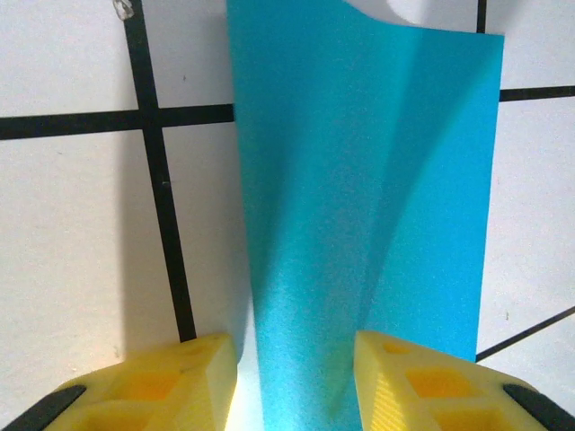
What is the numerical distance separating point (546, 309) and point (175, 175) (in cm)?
16.9

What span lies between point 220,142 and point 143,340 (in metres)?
0.05

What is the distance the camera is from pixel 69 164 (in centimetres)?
6.9

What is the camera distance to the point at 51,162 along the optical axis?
0.223ft

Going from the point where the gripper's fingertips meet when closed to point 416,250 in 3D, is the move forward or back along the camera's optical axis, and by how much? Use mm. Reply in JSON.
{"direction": "forward", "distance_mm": 19}

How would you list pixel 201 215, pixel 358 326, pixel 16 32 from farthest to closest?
pixel 358 326
pixel 201 215
pixel 16 32

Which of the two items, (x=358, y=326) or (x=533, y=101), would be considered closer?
(x=358, y=326)

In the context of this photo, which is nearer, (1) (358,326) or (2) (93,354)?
(2) (93,354)

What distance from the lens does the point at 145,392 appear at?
0.227ft

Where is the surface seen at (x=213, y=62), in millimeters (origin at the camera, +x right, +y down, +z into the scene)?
(-16, -34, 77)

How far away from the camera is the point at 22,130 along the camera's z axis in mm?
65

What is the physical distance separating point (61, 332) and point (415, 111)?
0.10m

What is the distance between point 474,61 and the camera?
0.11 metres

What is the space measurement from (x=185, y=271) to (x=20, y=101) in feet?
0.15

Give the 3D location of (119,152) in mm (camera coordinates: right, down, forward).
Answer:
(-34, -13, 73)

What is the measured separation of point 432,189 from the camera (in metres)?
0.11

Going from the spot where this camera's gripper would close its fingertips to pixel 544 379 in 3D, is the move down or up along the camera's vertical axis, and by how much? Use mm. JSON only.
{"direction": "down", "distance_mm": 44}

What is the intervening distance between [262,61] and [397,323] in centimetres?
8.8

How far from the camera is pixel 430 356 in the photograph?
0.245ft

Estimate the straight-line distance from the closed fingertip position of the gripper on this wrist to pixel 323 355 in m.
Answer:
0.01

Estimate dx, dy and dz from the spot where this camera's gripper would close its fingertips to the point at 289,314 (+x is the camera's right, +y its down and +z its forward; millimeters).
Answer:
(0, -9, 0)

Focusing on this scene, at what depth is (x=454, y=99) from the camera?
0.355ft

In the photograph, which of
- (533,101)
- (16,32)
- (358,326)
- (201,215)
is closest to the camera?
(16,32)

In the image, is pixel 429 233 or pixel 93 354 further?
pixel 429 233

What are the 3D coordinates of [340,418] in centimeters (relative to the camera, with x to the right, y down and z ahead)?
(1.7, 6.2, 10.9)

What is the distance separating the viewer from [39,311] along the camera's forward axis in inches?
2.84

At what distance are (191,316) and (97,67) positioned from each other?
58mm
